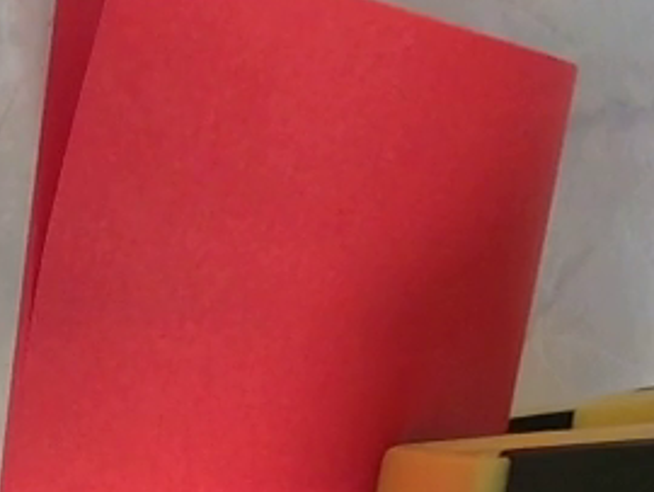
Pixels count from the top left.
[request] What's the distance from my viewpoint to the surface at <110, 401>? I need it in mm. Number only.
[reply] 128
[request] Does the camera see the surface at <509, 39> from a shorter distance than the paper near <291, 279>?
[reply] no
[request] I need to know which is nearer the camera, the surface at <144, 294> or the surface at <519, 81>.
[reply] surface at <144, 294>
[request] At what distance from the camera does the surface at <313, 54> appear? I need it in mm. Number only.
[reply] 146
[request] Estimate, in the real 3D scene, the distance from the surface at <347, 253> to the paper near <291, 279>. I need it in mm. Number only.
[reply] 11
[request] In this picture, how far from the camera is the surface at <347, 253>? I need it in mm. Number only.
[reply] 153
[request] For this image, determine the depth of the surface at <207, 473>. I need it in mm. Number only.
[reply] 140
